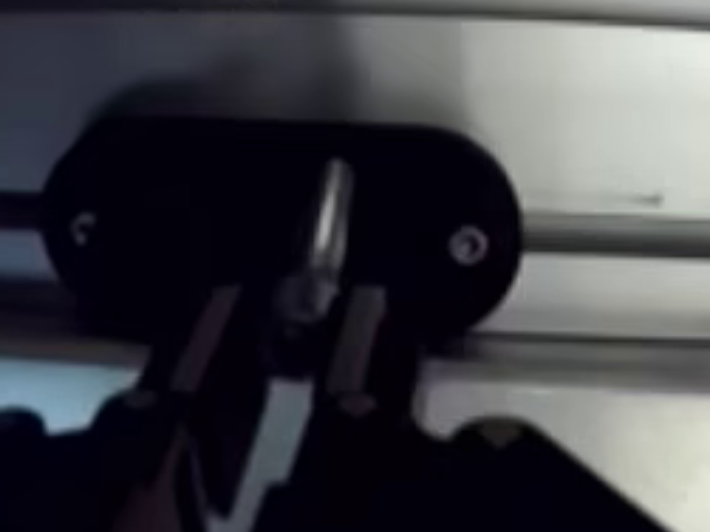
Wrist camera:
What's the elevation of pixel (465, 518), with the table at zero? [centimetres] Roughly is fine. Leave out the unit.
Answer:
11
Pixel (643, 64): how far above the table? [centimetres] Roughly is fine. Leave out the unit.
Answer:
0
